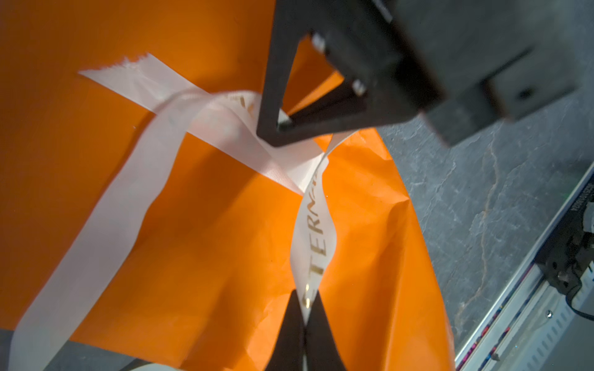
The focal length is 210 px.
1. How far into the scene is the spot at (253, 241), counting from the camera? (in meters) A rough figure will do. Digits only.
0.13
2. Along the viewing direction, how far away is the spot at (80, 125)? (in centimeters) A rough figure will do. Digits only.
11
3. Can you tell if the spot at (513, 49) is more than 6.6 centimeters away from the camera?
No.
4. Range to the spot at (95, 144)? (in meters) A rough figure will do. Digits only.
0.11
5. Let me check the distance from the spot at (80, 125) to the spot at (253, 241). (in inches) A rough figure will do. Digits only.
4
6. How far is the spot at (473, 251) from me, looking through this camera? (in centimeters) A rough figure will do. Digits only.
23
